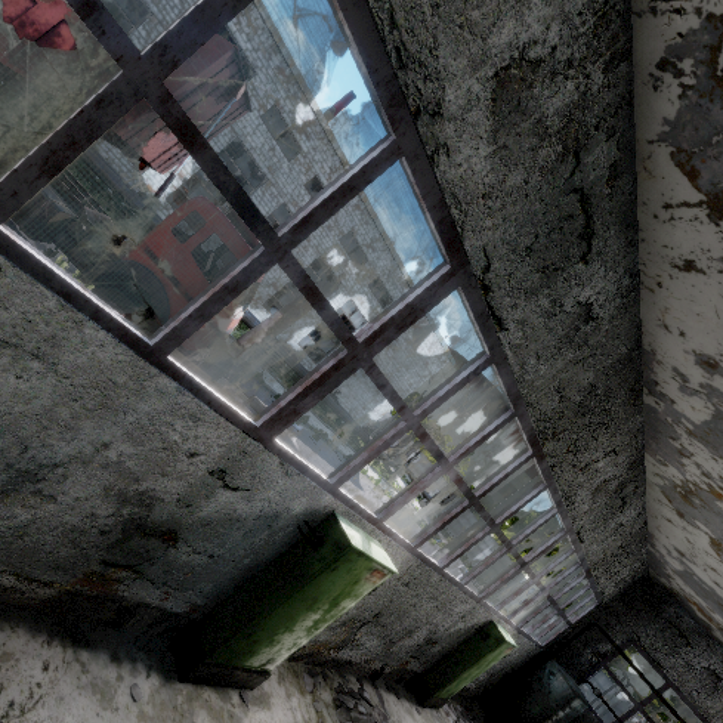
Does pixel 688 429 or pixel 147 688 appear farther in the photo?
pixel 688 429

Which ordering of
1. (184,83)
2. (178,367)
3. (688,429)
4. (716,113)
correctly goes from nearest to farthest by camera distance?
(178,367), (716,113), (688,429), (184,83)

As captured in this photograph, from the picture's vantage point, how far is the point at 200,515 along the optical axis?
14.5 feet

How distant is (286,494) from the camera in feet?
16.0

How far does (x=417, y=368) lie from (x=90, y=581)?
128 ft

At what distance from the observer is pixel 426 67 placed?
3.11 meters

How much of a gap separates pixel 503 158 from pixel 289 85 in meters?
24.9

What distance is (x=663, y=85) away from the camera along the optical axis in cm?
386

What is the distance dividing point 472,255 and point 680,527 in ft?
31.7

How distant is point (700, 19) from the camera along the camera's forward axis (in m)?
3.34

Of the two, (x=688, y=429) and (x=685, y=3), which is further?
(x=688, y=429)

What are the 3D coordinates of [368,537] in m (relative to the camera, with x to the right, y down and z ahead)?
(0.07, 2.26, 6.05)

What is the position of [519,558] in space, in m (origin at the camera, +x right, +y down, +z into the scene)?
(3.09, 3.92, 9.66)

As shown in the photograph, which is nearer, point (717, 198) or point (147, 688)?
point (717, 198)

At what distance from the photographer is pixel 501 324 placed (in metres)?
5.01

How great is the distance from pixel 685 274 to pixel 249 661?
6501 millimetres

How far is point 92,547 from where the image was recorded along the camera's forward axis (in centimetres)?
399

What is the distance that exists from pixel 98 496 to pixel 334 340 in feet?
113

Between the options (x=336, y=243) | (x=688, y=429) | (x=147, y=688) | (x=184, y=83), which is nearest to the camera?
(x=147, y=688)

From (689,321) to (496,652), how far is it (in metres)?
9.08

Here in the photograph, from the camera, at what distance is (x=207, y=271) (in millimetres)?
11690

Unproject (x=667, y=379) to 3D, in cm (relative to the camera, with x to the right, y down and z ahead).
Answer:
(411, 25, 683)

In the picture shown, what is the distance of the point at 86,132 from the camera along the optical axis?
7.89 feet
